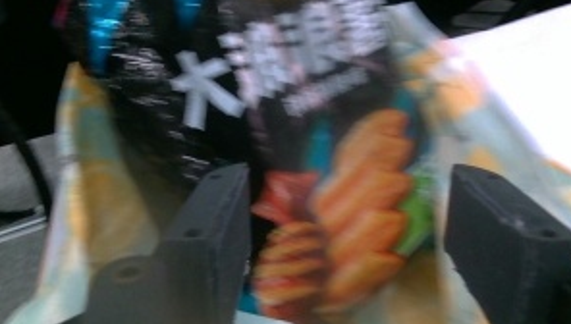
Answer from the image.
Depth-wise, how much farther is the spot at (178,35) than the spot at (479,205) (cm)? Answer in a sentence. The range offset of the spot at (178,35) beyond the spot at (479,205) is 5.5 centimeters.
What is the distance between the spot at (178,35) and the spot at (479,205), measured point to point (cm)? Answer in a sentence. The estimated distance from the spot at (479,205) to the spot at (178,35) is 10.5 centimeters.
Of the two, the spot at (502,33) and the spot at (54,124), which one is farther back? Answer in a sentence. Seen from the camera, of the spot at (502,33) and the spot at (54,124) the further one is the spot at (54,124).
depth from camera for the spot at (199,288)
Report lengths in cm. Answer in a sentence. The camera is separated from the spot at (199,288) by 7.1 centimeters.
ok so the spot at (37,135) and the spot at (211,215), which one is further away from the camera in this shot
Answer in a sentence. Of the two, the spot at (37,135) and the spot at (211,215), the farther is the spot at (37,135).
